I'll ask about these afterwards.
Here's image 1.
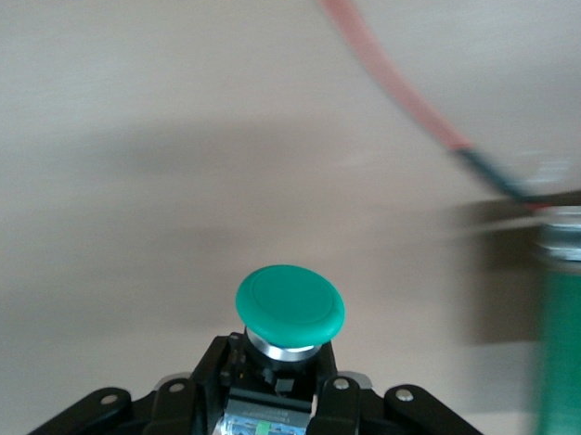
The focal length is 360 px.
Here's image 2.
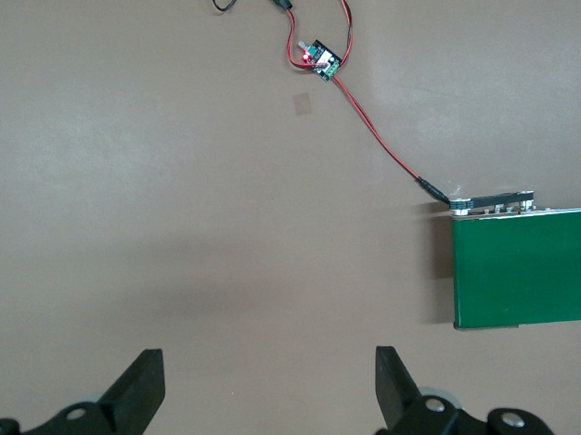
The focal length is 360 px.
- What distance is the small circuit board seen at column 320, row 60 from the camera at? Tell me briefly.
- Roughly 50.4 centimeters from the viewpoint.
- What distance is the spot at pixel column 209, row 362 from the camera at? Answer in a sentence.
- Its depth is about 58.0 centimeters.
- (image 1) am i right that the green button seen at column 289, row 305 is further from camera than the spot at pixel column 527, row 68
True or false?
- False
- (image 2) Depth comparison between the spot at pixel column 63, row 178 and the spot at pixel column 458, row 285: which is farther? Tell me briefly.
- Farther: the spot at pixel column 63, row 178
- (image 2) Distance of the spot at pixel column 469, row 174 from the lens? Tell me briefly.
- Approximately 52.1 centimeters.
